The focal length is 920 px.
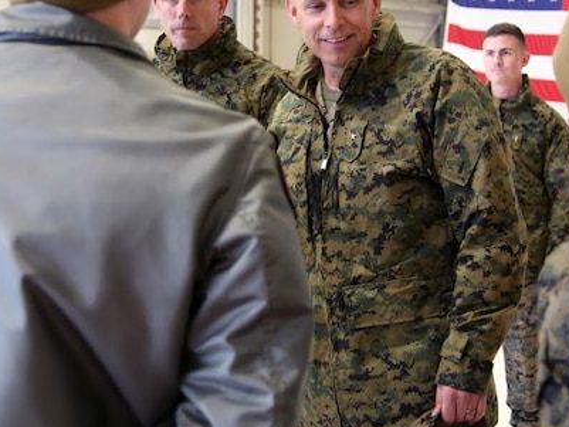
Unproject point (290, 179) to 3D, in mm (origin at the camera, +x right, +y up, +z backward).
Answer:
(15, 87, -2356)

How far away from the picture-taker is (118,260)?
37.9 inches

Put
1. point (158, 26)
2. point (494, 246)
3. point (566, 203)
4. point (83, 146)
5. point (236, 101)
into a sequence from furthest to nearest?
1. point (158, 26)
2. point (236, 101)
3. point (494, 246)
4. point (566, 203)
5. point (83, 146)

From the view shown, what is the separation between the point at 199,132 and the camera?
1.02 meters

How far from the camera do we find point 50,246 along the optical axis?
948mm

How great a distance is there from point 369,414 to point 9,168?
4.76 feet

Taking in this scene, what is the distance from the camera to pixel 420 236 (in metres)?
2.23

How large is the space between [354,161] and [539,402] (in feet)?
3.70

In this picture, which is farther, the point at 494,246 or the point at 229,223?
the point at 494,246

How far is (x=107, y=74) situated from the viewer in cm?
104

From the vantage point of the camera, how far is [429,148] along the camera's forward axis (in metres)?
2.21

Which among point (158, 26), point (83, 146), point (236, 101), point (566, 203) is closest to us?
point (83, 146)

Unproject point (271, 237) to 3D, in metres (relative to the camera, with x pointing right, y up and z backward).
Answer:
(-0.01, -0.03, -1.01)

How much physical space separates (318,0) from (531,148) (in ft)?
6.70

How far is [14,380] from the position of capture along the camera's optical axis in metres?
0.94

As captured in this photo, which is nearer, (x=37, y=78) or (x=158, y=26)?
(x=37, y=78)

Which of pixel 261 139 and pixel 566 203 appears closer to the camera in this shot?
pixel 261 139

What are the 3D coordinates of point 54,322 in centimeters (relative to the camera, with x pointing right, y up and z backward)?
(-24, -11, -96)

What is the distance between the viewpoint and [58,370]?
970 millimetres

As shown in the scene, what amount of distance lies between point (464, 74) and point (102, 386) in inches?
57.8

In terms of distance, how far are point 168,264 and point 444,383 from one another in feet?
4.24

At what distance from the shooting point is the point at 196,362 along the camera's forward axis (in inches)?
40.8

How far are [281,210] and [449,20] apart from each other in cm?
785
